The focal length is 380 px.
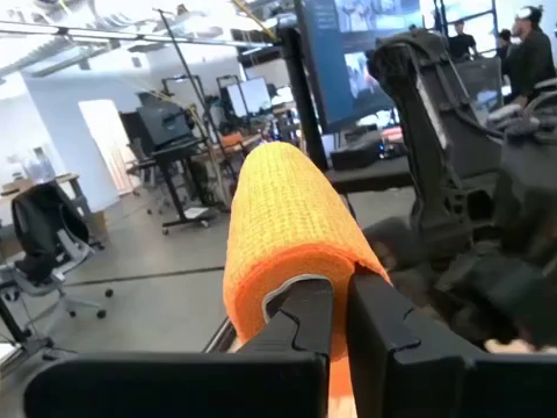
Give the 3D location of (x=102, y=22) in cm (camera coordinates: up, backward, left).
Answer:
(238.4, -495.1, 223.9)

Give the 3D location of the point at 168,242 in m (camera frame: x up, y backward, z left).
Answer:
(-0.384, -4.445, 1.261)

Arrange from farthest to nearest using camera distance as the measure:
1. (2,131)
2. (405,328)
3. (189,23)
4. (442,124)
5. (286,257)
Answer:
1. (189,23)
2. (2,131)
3. (442,124)
4. (286,257)
5. (405,328)

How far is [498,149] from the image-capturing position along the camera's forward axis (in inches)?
13.43

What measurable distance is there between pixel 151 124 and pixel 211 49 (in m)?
1.94

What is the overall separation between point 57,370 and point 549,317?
26.3 centimetres

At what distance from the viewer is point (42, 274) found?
2.85m

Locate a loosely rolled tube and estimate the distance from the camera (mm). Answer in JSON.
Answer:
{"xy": [282, 226], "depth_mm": 100}

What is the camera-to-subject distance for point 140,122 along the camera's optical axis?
13.780 feet

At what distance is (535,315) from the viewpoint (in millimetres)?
216

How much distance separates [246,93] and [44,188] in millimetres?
2880

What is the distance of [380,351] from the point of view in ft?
0.21

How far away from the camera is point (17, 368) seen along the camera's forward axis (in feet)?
8.62

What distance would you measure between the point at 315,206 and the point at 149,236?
5.06m

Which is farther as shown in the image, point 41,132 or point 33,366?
point 41,132

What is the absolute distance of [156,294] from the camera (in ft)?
10.34

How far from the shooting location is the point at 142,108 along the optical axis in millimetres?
4193

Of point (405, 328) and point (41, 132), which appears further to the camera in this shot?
point (41, 132)
